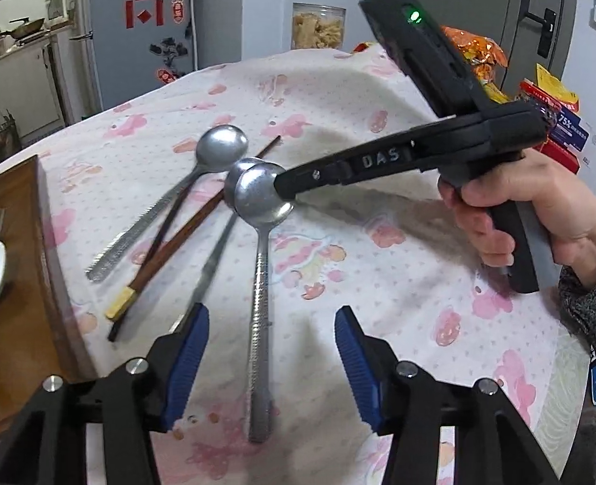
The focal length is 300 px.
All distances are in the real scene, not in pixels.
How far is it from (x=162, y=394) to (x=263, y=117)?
323 millimetres

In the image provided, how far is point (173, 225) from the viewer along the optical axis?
20.0cm

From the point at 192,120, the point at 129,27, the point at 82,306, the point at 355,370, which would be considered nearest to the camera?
the point at 355,370

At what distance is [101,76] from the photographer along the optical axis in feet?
2.178

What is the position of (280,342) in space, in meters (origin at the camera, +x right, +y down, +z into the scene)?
(-0.009, 0.053, 0.151)

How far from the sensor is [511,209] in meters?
0.146

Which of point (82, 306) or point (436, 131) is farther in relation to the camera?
point (82, 306)

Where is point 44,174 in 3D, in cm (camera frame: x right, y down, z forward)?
(-27.0, -7.3, 22.1)

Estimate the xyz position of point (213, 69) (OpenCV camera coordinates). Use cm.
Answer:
(-13.8, -29.6, 42.3)

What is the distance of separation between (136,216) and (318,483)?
0.214 meters

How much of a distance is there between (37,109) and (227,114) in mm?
2103

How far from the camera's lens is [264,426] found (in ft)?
0.386

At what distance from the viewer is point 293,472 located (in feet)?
0.339

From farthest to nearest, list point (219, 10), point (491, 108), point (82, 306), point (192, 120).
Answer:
point (219, 10) > point (192, 120) > point (82, 306) > point (491, 108)

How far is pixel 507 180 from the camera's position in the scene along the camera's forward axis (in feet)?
0.425

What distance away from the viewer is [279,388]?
133 millimetres

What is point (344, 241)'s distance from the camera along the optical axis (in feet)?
0.683

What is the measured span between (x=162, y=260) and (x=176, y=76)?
0.977 metres

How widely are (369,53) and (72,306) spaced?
387mm

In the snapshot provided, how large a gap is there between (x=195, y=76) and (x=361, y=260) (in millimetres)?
410

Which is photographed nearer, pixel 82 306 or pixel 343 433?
pixel 343 433

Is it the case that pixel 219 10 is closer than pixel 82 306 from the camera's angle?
No

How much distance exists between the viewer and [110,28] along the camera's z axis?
1.897 ft
